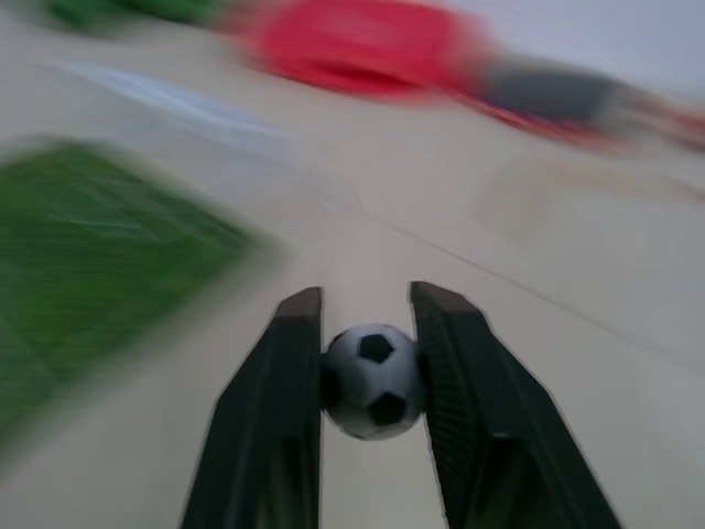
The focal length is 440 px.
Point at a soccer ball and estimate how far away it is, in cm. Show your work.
Position in the image: (373, 378)
Edges: (373, 323), (373, 440)
Size in pixels = 440 - 323 = 117 px
Actual size ≈ 2.1 cm
Distance from the camera = focal length · actual size / size in pixels = 440 · 2.1 / 117 = 7.9 cm
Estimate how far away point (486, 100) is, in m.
0.376
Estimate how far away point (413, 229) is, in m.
0.235
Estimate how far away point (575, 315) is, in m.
0.192
